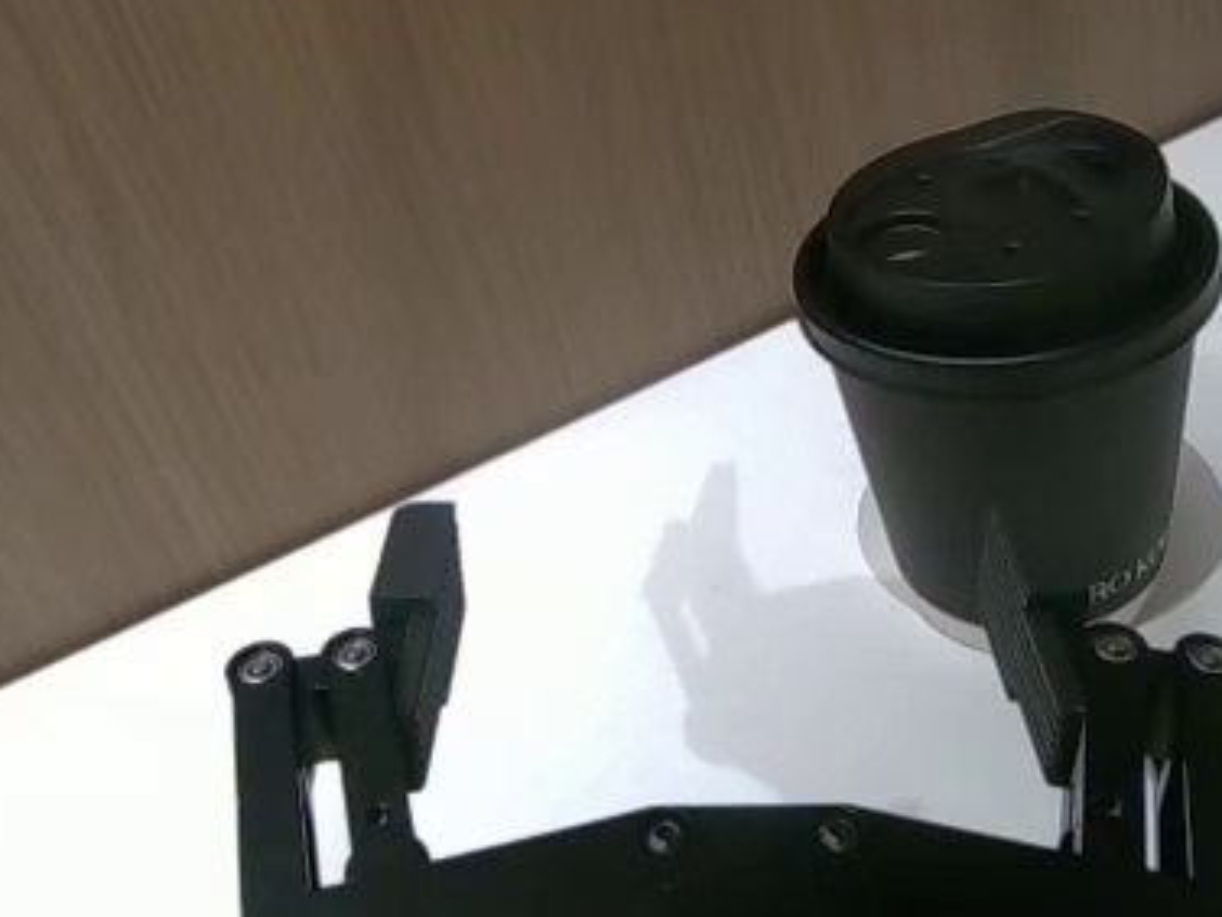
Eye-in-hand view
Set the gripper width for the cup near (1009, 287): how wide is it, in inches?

3.2 inches.

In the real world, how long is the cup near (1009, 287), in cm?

11.3 centimetres.

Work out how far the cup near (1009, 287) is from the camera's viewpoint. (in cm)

24.4 centimetres.

